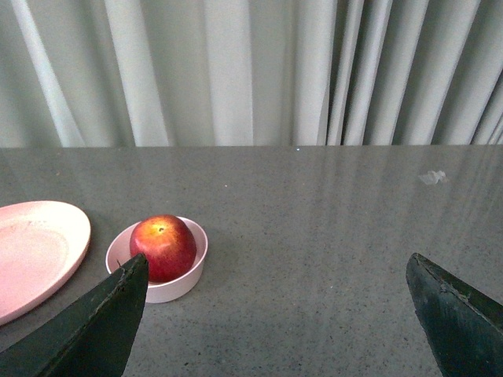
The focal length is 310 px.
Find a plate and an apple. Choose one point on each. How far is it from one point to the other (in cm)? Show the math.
Plate: pixel (45, 233), depth ≈ 45.9 cm
Apple: pixel (161, 237), depth ≈ 35.0 cm
Gap across the image ≈ 20.4 cm
Depth gap = 45.9 - 35.0 = 10.9 cm
Distance = √(gap across the image² + depth gap²) = √(20.4² + 10.9²) = 23.1 cm
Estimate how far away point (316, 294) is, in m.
0.37
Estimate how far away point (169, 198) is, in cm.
54.7
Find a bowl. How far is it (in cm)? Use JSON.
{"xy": [159, 292], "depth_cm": 34.6}
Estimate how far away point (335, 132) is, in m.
0.69
